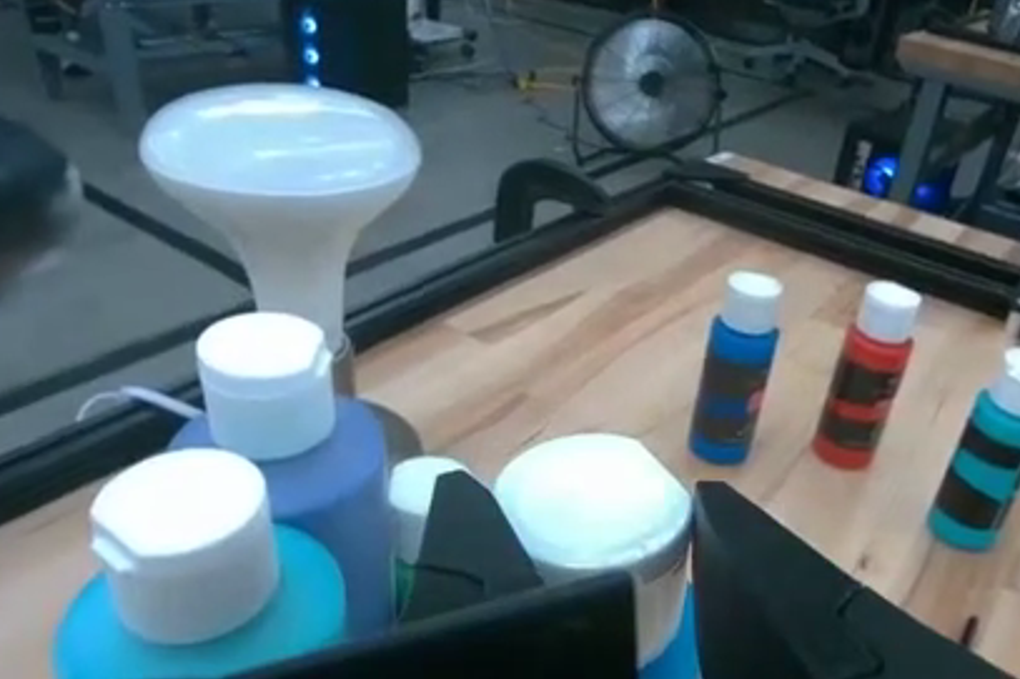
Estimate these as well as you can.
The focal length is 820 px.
The white-capped blue bottle @ (299, 429) doesn't move. Which way, right or left, does the red bottle @ (878, 352) need to travel in the image to reach it? Answer: Left
So the gripper opens to 0.06 metres. Is the red bottle @ (878, 352) narrow enough for it? Answer: Yes
camera-relative depth of the red bottle @ (878, 352) versus the white-capped blue bottle @ (299, 429): closer or farther? Answer: Farther
